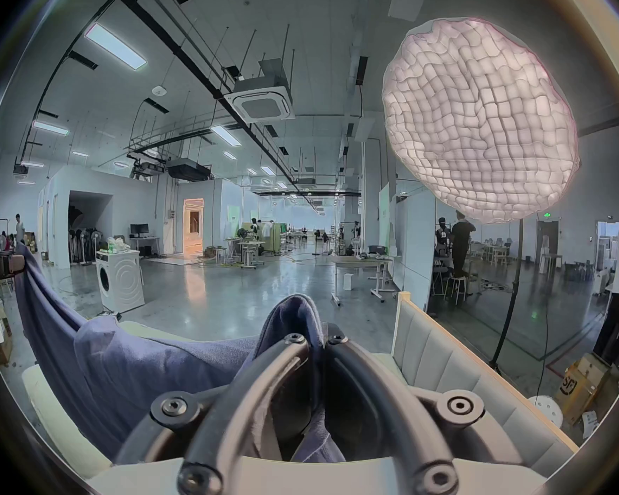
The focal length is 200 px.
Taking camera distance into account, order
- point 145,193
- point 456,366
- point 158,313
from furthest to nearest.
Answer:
point 145,193 > point 158,313 > point 456,366

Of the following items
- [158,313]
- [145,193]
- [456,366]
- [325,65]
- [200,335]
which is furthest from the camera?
[145,193]

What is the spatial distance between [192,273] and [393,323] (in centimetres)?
473.9

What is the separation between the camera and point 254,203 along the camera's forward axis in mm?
6720

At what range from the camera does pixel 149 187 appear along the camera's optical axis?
5647mm

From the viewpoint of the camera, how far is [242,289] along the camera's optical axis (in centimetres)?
391.2

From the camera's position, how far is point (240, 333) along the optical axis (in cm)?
224.2

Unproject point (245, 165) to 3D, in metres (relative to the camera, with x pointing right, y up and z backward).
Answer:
(-2.291, 2.890, -6.438)

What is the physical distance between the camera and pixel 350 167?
18.971ft

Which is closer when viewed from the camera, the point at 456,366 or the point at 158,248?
the point at 456,366

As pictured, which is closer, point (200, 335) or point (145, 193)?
point (200, 335)

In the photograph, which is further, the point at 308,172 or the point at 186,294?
the point at 308,172

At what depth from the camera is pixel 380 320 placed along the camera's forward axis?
2.714 meters

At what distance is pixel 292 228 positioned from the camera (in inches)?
266.41

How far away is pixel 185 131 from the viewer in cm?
441.7

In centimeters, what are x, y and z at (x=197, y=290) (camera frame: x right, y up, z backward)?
(-225.5, -87.3, -358.6)

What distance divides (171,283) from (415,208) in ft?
15.830

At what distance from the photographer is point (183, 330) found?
205.9 centimetres

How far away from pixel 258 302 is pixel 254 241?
3.326 m

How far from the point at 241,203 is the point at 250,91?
15.408 feet

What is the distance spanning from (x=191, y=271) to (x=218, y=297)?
7.119ft

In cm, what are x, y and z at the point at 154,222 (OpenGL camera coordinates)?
(-581.7, 88.9, -597.7)

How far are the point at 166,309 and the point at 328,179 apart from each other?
602.1cm
